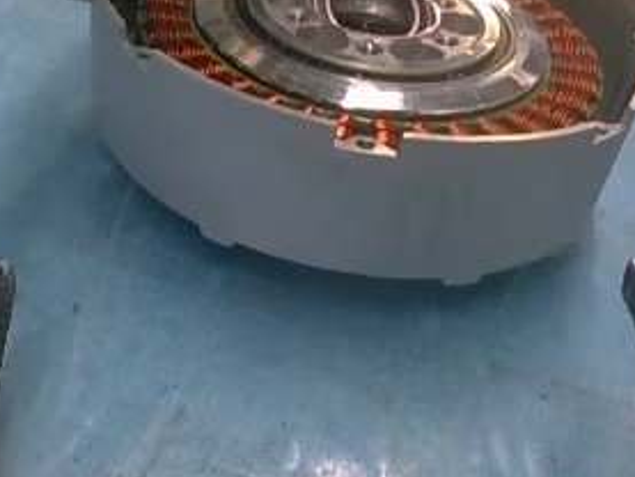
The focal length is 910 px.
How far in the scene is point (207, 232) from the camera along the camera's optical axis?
12.9cm

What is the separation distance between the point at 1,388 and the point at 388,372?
0.168 ft

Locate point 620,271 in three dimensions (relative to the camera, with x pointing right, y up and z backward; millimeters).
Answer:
(48, -5, -150)

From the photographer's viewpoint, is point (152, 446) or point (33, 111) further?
point (33, 111)

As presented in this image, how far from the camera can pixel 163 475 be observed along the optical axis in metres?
0.107

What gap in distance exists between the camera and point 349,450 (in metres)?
0.115

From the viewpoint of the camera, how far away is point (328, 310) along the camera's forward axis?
0.436ft

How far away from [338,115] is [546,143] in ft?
0.093

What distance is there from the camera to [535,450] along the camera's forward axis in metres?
0.120

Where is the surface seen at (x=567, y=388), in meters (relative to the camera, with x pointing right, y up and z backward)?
(0.034, -0.021, -0.129)

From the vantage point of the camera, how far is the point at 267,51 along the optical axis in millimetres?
137

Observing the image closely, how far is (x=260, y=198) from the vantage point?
0.121m

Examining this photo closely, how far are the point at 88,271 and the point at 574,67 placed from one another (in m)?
0.083

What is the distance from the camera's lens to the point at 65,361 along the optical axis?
0.117 m

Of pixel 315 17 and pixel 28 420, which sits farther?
pixel 315 17

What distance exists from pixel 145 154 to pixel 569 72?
2.71 inches

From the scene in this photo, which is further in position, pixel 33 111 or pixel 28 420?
pixel 33 111

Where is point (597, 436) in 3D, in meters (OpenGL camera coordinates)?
(0.036, -0.026, -0.123)

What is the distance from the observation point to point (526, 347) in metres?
0.134
